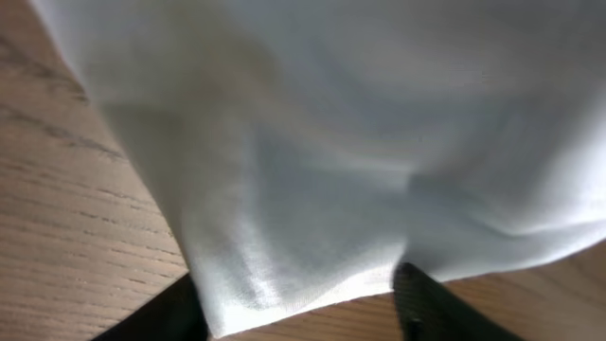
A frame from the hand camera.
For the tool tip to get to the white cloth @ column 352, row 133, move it 1.4 centimeters to the right, 4.4 centimeters up and 1.1 centimeters forward.
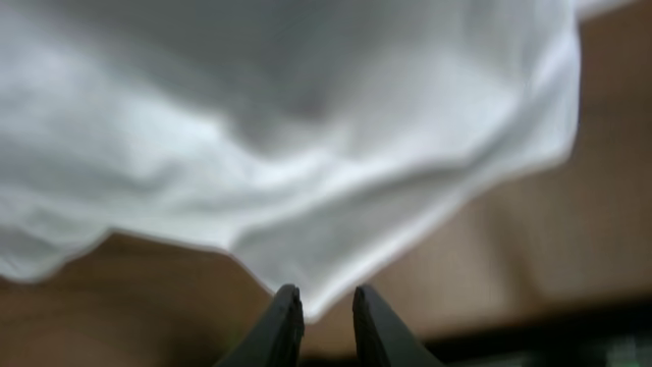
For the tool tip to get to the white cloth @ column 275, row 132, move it 2.1 centimeters to the left, 3.2 centimeters up and 5.9 centimeters forward.
